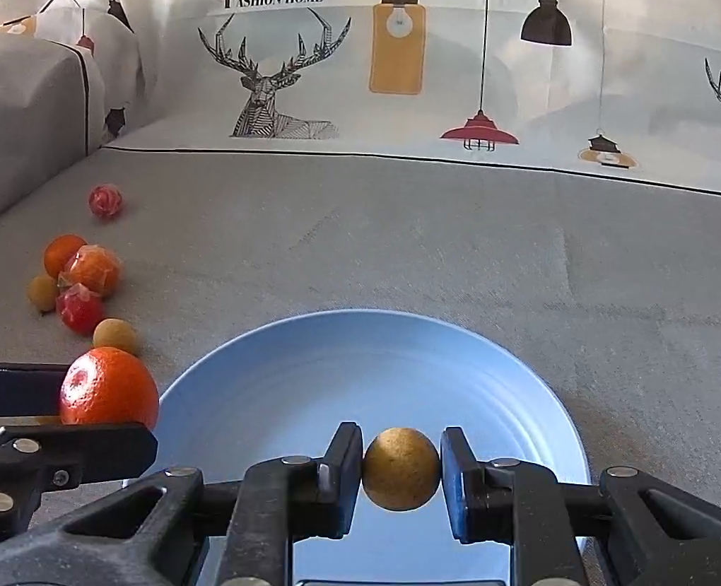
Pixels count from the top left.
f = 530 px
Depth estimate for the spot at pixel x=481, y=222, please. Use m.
about 0.406 m

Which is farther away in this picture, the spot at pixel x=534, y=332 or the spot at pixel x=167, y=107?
the spot at pixel x=167, y=107

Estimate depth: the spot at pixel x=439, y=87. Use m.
about 0.562 m

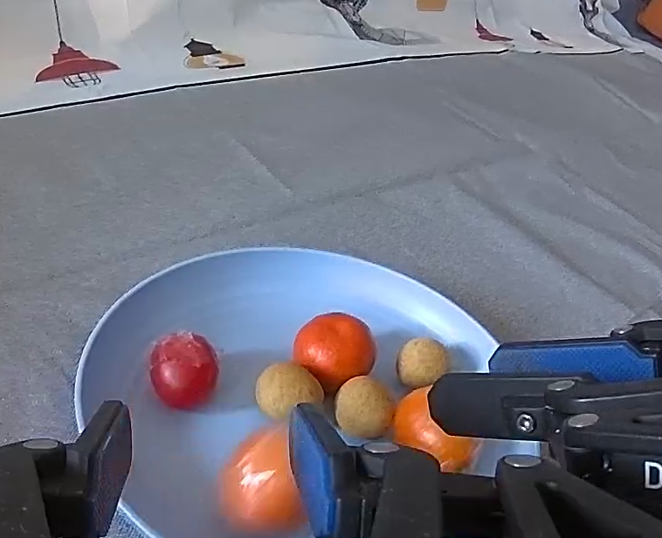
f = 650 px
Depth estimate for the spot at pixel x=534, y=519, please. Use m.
about 0.082 m

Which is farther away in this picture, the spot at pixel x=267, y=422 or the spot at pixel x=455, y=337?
the spot at pixel x=455, y=337

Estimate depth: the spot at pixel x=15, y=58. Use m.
about 0.525 m

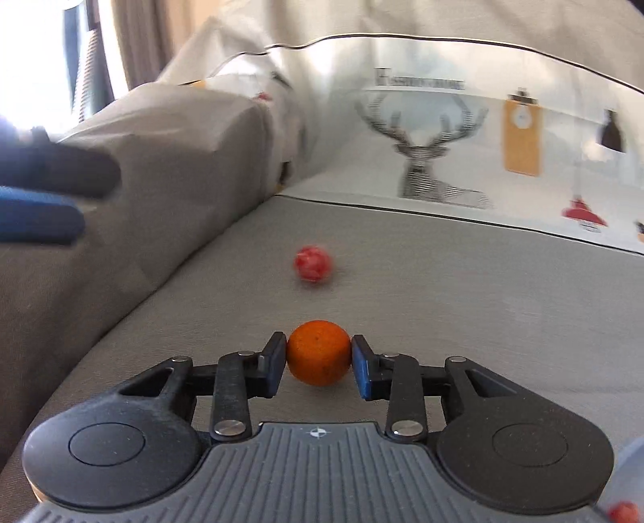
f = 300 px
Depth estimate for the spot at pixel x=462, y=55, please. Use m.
about 0.312 m

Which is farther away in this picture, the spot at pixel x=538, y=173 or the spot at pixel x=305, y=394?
the spot at pixel x=538, y=173

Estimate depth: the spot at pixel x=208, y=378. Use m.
about 0.087 m

